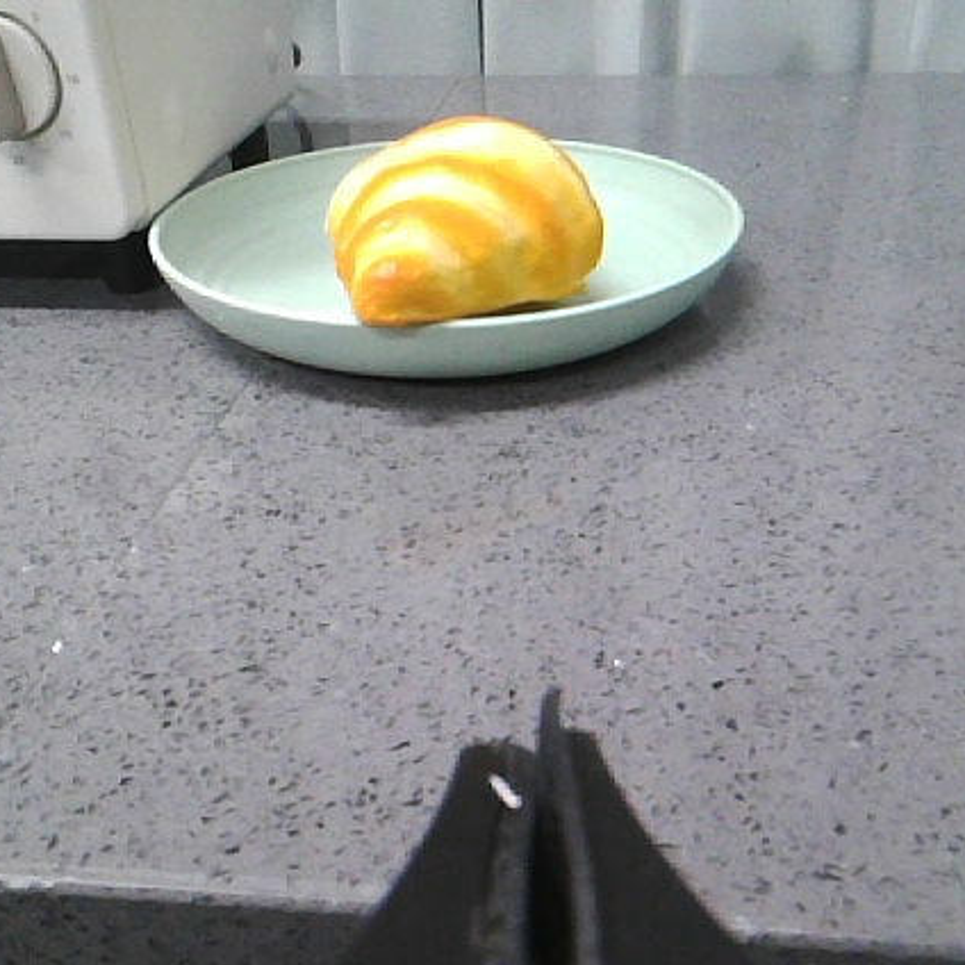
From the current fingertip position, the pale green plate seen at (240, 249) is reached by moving 10.1 cm left, 2.1 cm up and 30.8 cm forward.
